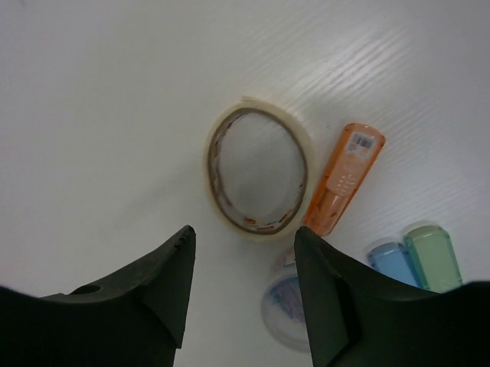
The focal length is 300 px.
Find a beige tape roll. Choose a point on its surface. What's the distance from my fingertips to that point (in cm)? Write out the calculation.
Where the fingertips would meet: at (244, 233), depth ≈ 14.9 cm
Beige tape roll: at (247, 225), depth ≈ 22.7 cm
Ahead = object depth − fingertip depth = 22.7 − 14.9 = 7.8 cm
Right of the fingertips ≈ 0.1 cm
Down from the fingertips ≈ 0.6 cm
Total distance = √(ahead² + right² + down²) = √(7.8² + 0.1² + 0.6²) = 7.8 cm
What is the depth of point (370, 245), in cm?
21.8
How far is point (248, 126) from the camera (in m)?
0.218
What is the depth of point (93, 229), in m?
0.271
